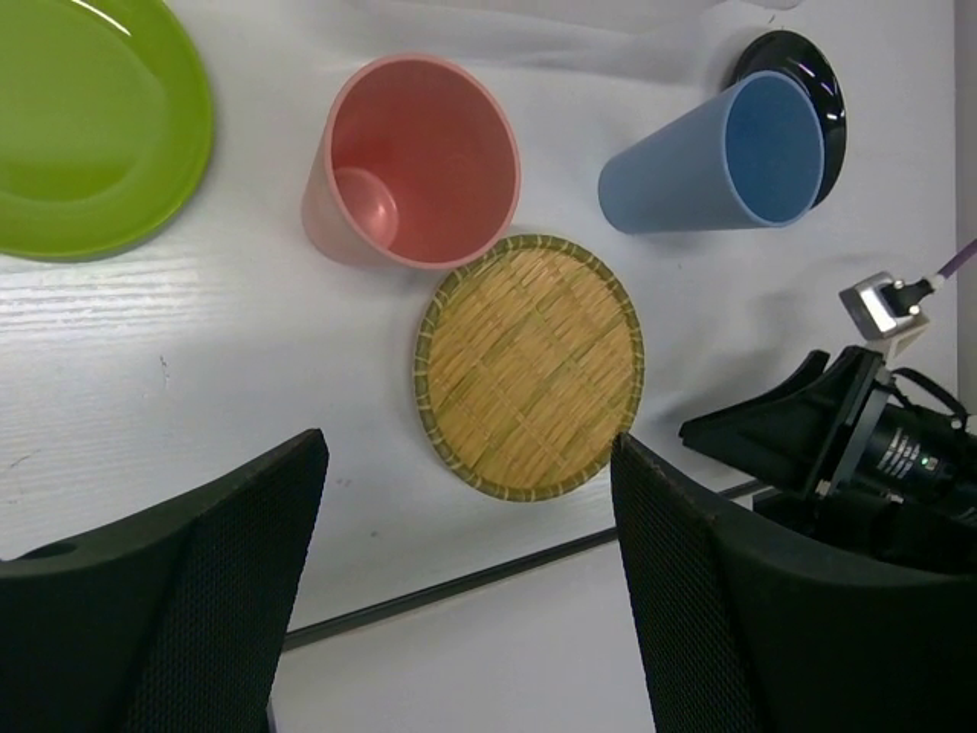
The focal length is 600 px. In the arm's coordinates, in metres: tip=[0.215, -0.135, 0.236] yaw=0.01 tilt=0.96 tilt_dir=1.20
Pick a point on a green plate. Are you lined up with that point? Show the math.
Green plate: at (107, 107)
Going straight down, the gripper lands at: (294, 392)
Gap right in the image ≈ -0.094 m
Gap up in the image ≈ 0.145 m
Image right, in the arm's axes = (cos(yaw), sin(yaw)) = (cos(0.01), sin(0.01)) = (1.000, 0.010)
Image up, in the arm's axes = (-sin(yaw), cos(yaw)) = (-0.010, 1.000)
Move = gap right * image right + gap up * image up = -0.094 * (1.000, 0.010) + 0.145 * (-0.010, 1.000) = (-0.095, 0.144) m
Target = tip + move = (0.215, -0.135) + (-0.095, 0.144) = (0.120, 0.009) m
Length of the move = sqrt((-0.095)^2 + 0.144^2) = 0.173 m
Lined up (within 0.02 m)? 0.173 >= 0.02, so no
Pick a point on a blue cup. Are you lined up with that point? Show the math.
Blue cup: at (757, 182)
Going straight down, the gripper lands at: (294, 392)
Gap right in the image ≈ 0.272 m
Gap up in the image ≈ 0.137 m
Image right, in the arm's axes = (cos(yaw), sin(yaw)) = (cos(0.01), sin(0.01)) = (1.000, 0.010)
Image up, in the arm's axes = (-sin(yaw), cos(yaw)) = (-0.010, 1.000)
Move = gap right * image right + gap up * image up = 0.272 * (1.000, 0.010) + 0.137 * (-0.010, 1.000) = (0.271, 0.140) m
Target = tip + move = (0.215, -0.135) + (0.271, 0.140) = (0.486, 0.005) m
Length of the move = sqrt(0.271^2 + 0.140^2) = 0.305 m
Lined up (within 0.02 m)? 0.305 >= 0.02, so no
